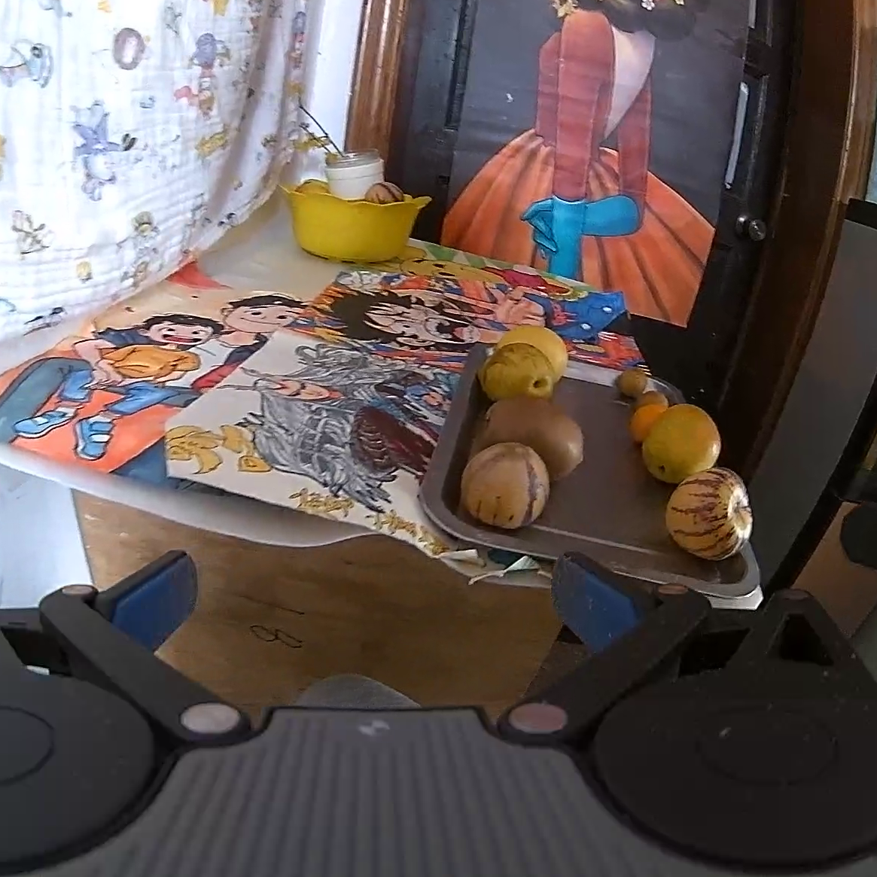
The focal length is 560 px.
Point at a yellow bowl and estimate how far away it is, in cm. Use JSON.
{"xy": [338, 229], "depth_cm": 72.5}
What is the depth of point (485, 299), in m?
0.67
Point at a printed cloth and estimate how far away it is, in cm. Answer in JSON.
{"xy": [24, 107], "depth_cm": 25.4}
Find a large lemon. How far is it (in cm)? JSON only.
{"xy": [680, 446], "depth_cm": 32.8}
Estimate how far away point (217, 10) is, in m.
0.41
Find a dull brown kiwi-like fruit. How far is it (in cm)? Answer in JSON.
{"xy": [534, 423], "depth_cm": 32.2}
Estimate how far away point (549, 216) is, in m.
1.07
